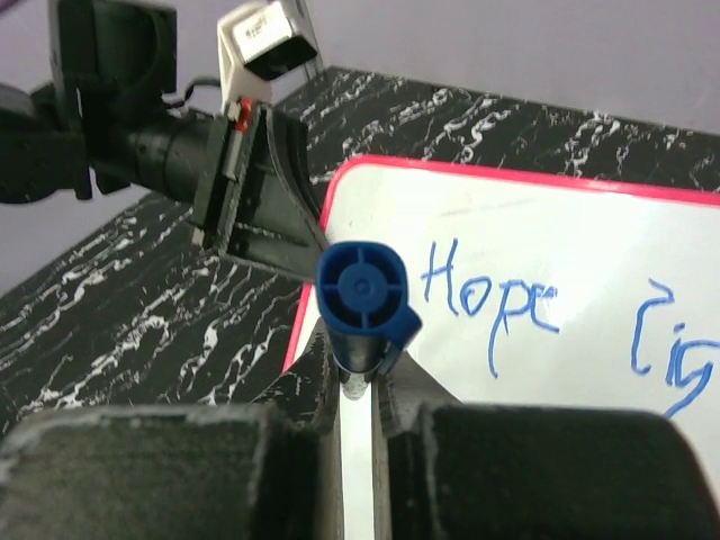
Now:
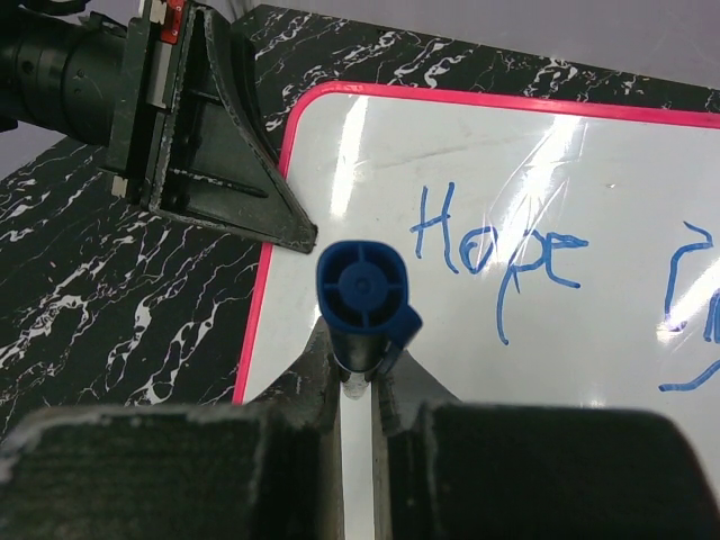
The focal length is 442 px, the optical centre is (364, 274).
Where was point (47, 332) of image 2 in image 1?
[136, 346]
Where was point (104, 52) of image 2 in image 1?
[194, 137]
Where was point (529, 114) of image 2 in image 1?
[520, 184]
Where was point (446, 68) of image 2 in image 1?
[492, 122]
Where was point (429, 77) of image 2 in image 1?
[475, 131]
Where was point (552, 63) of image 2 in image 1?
[596, 117]
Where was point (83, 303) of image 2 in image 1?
[165, 323]
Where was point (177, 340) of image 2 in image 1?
[236, 359]
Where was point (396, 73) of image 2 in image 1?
[445, 128]
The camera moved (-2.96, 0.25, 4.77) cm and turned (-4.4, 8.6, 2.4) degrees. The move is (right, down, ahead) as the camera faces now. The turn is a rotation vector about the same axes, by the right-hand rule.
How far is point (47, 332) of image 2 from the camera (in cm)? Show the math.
Same point in image 1: (136, 346)
Lens distortion: small
Without the rotation = (136, 346) rotated by (4.4, -8.6, -2.4) degrees = (50, 328)
Shift in y = 328 - 332 = -4 px, too small to triangulate
Depth ~ 38.5 cm
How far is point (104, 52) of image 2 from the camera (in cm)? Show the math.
Same point in image 1: (194, 137)
Lens distortion: small
Without the rotation = (194, 137) rotated by (4.4, -8.6, -2.4) degrees = (99, 96)
Shift in y = 96 - 52 = 44 px
Pixels from centre = 96 - 274 = -178 px
Depth = (focal length * move down - pixels from centre * move ahead) / shift = (442 * 0.25 - (-178) * 4.77) / 44 = (110.5 - (-849.06)) / 44 = 959.56 / 44 = 21.8 cm
